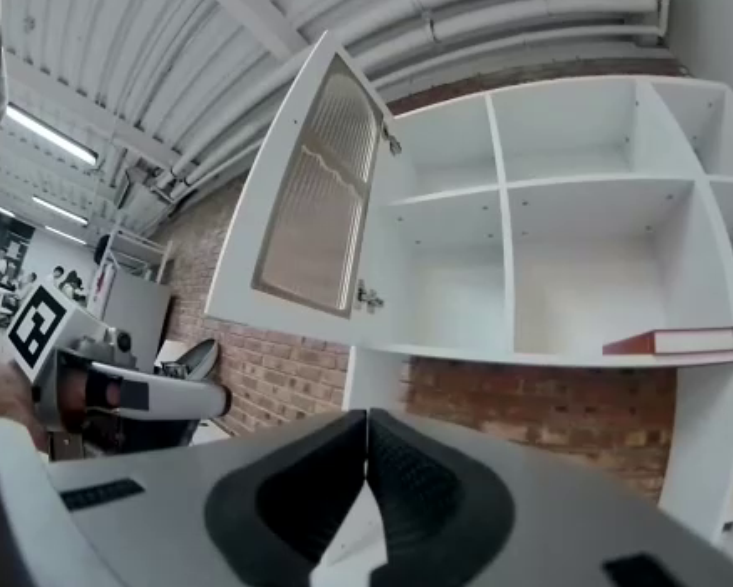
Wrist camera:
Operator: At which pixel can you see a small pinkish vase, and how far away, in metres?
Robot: I can't find the small pinkish vase in this picture.
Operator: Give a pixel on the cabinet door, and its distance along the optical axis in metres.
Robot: (318, 199), 0.408 meters
